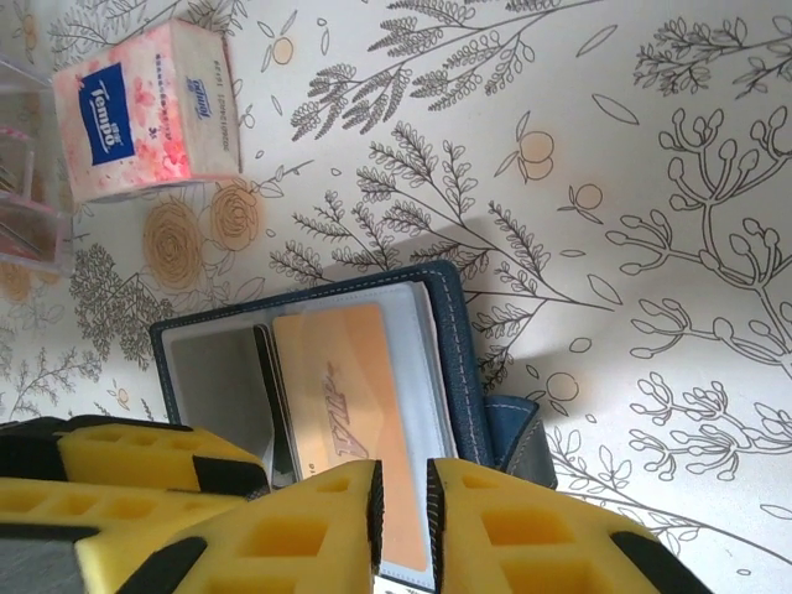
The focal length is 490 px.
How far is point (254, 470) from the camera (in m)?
0.146
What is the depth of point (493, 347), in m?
0.150
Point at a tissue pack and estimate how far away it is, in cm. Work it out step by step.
Location: (149, 111)
Edges: (134, 38), (159, 184)
Size in pixels = √((159 − 134)² + (184 − 38)²) = 148 px
Physical size ≈ 5.0 cm
Distance from the camera = focal length × physical size / size in pixels = 490 × 5.0 / 148 = 16.6 cm
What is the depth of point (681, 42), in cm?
11.7
